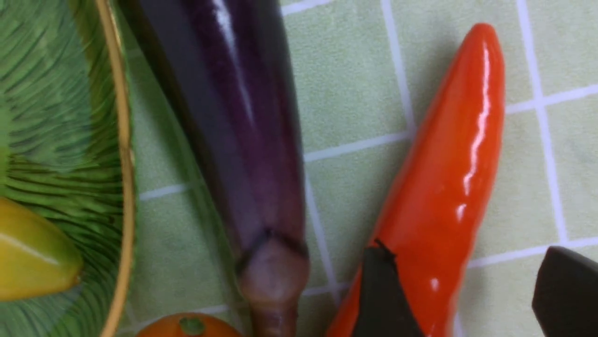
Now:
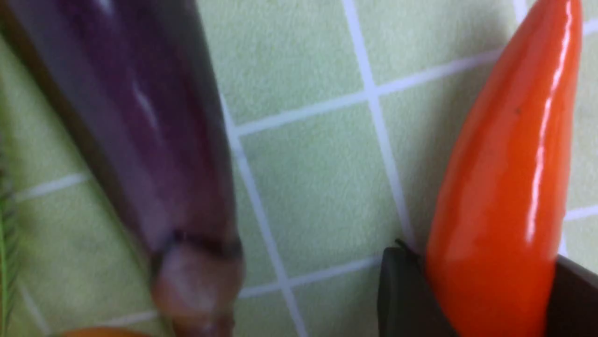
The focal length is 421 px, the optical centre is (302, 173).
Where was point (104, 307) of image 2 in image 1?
[181, 299]
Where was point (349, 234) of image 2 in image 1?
hidden
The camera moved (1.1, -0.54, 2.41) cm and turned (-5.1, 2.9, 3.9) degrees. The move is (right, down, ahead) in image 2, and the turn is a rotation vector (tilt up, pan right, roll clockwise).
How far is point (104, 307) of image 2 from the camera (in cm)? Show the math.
In image 1: (181, 299)
Lens distortion: small
Corrected for the turn = (181, 299) rotated by (5.1, -2.9, -3.9) degrees = (168, 269)
Shift in x = 168 - 104 = 64 px
Pixels from centre = 168 - 302 = -134 px
Depth = (focal length · move right - pixels from centre · move ahead) / shift = (421 · 1.1 - (-134) · 2.41) / 64 = (463.1 - (-322.94)) / 64 = 786.04 / 64 = 12.3 cm
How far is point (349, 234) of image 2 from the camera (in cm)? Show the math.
In image 1: hidden, so can't triangulate
Depth ≈ 11.6 cm
